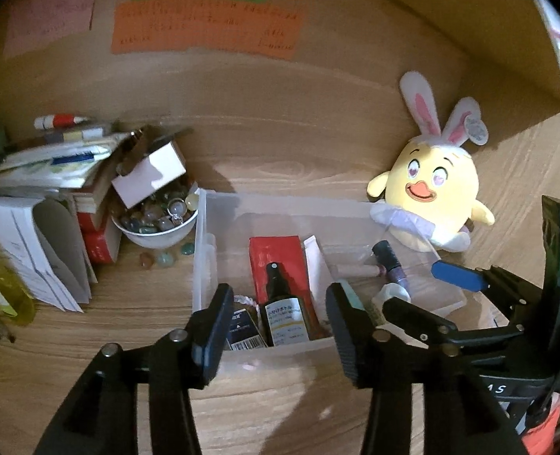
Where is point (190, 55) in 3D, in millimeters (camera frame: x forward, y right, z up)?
(197, -96, 184)

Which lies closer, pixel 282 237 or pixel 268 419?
pixel 268 419

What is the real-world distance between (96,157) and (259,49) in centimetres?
20.1

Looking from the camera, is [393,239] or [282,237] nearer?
[282,237]

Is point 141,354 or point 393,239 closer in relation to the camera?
point 141,354

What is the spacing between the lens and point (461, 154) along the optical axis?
0.268 meters

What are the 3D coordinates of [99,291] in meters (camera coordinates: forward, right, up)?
(0.198, -0.193, -0.068)

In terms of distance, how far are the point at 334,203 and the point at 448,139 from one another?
0.228 m

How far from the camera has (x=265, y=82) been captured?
0.246 meters

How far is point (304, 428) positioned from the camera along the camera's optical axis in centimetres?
14.9

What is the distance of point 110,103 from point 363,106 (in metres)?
0.330

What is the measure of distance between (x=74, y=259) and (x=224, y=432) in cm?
20.0

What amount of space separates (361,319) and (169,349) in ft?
0.235

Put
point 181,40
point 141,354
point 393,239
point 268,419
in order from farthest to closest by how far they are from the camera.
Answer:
point 393,239 > point 181,40 > point 268,419 > point 141,354

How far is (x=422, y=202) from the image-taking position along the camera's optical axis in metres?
0.294

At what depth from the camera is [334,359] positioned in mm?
203

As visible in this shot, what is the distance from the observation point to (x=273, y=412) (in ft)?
0.516

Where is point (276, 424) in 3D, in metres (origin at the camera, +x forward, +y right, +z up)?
(0.149, -0.003, -0.162)

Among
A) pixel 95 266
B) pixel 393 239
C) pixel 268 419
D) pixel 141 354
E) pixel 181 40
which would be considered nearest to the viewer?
pixel 141 354

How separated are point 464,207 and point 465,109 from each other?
0.174m

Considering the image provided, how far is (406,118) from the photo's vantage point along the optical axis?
1.079 ft

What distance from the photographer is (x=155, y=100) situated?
8.55 inches

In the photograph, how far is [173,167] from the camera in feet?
0.686
